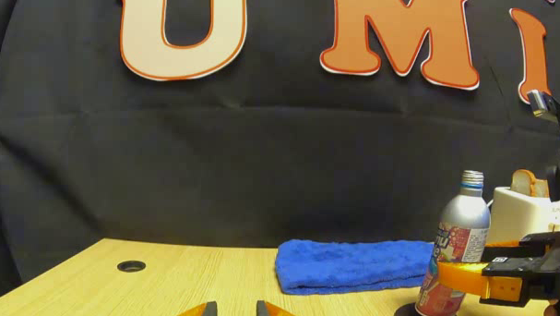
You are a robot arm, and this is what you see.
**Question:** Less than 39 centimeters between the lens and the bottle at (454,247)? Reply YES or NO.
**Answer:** YES.

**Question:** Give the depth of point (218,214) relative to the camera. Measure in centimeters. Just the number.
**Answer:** 59.5

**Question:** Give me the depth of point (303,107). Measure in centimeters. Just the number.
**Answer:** 56.4

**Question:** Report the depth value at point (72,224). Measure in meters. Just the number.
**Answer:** 0.560

